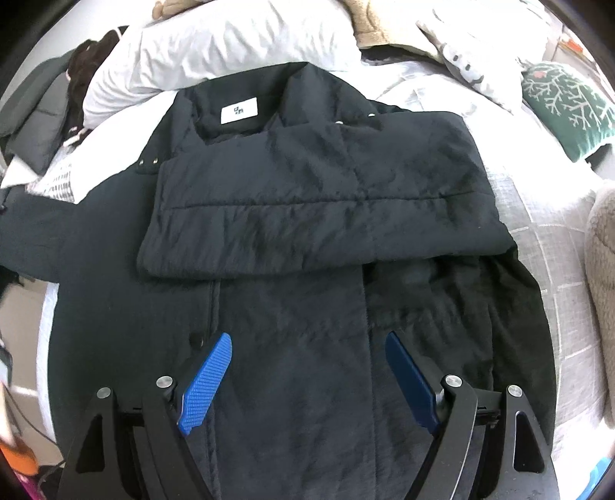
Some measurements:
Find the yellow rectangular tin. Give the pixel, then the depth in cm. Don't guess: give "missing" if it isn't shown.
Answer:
missing
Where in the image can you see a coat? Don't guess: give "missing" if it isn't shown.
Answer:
(292, 346)
